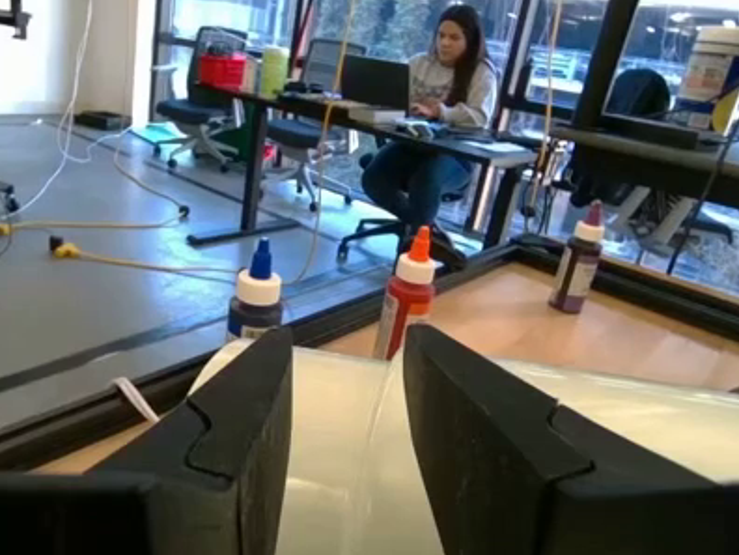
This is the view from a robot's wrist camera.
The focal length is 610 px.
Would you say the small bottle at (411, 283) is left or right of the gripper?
right
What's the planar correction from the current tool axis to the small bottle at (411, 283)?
81 millimetres right / 115 millimetres down
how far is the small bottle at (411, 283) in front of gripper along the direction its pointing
around 302 millimetres
